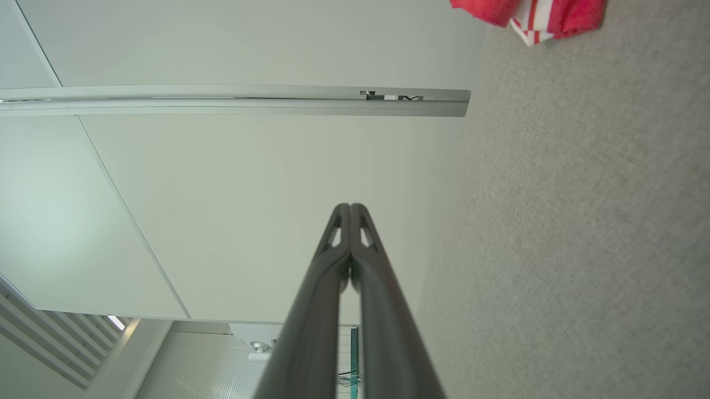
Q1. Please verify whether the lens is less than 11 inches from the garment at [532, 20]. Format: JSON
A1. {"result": true}

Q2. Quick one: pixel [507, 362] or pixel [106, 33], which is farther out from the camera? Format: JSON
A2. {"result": "pixel [106, 33]"}

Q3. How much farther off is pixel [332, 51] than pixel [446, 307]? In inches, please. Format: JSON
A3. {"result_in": 7.3}

